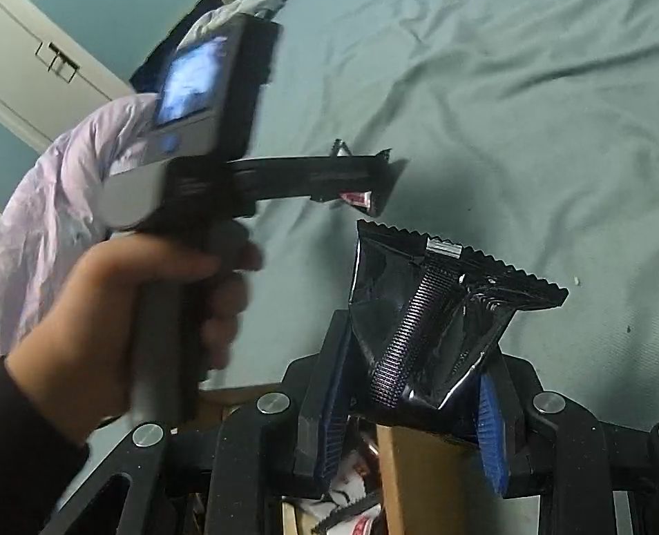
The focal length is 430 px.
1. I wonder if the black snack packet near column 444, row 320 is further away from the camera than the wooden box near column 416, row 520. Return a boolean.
false
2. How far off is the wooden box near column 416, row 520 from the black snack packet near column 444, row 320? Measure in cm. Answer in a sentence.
The vector from the black snack packet near column 444, row 320 to the wooden box near column 416, row 520 has a length of 12.2 centimeters.
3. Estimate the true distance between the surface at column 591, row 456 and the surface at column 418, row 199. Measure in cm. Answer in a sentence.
The distance separating the surface at column 591, row 456 and the surface at column 418, row 199 is roughly 27.1 centimeters.
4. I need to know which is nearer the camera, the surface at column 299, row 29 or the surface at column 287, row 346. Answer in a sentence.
Of the surface at column 299, row 29 and the surface at column 287, row 346, the one in front from the camera's view is the surface at column 287, row 346.
